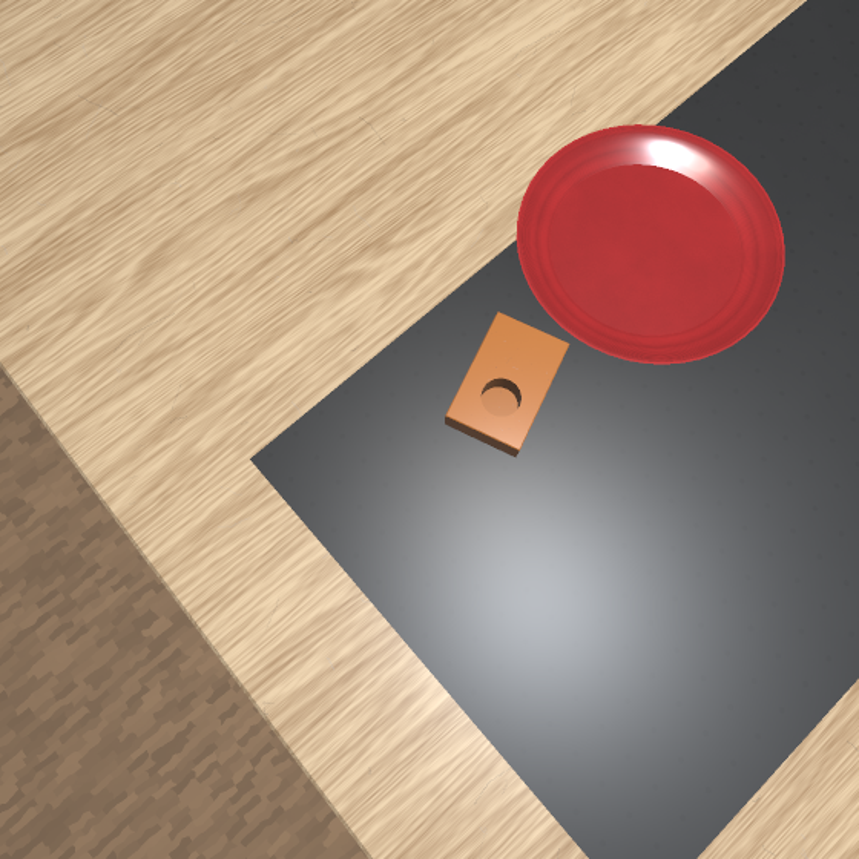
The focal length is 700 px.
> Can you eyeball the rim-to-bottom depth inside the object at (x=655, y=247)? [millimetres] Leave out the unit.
9
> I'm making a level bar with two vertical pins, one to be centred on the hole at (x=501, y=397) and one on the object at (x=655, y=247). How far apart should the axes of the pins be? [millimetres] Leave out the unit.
123
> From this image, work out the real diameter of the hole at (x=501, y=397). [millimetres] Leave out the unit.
20
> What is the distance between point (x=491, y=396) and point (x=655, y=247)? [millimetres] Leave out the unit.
125
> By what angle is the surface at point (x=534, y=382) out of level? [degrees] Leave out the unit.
0
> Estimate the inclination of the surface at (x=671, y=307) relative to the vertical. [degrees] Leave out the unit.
90
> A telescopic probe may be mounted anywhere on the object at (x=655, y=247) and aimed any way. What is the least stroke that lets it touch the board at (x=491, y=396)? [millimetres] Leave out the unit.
6
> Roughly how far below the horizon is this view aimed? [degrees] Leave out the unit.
75
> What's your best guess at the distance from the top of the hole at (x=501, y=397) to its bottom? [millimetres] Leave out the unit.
14
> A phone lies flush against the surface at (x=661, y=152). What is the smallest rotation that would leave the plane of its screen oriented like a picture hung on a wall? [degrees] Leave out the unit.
68
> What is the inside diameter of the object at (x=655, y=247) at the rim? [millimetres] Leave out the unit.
141
